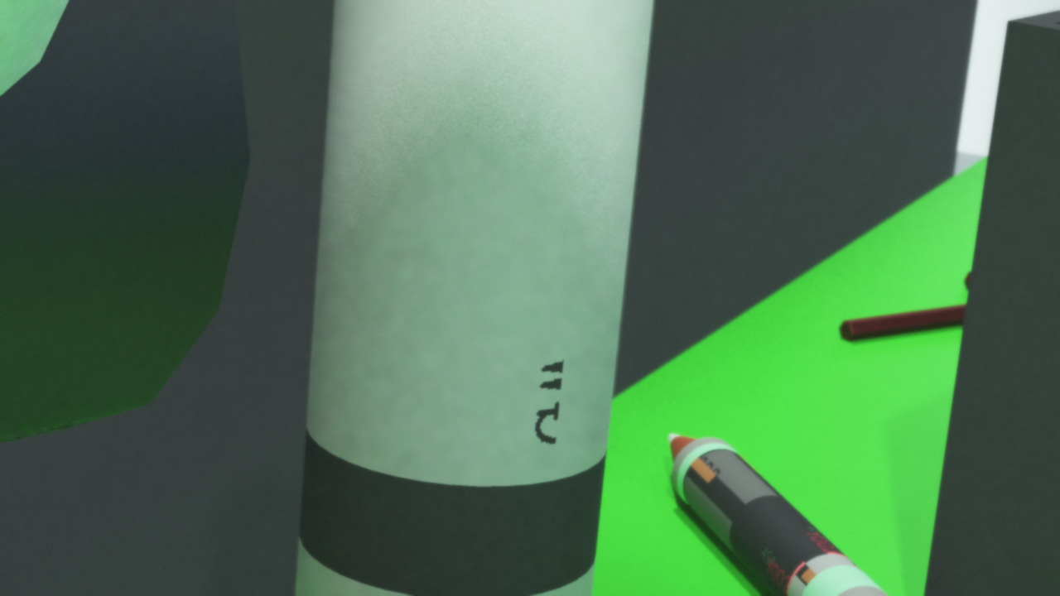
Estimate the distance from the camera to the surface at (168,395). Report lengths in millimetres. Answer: 641 mm.
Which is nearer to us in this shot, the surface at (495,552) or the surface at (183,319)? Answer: The surface at (183,319).
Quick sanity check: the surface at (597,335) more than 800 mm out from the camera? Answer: No.
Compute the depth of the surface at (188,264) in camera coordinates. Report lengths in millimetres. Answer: 189 mm.
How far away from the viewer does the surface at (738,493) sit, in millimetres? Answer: 474 mm.
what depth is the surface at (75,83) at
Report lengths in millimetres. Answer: 176 mm.
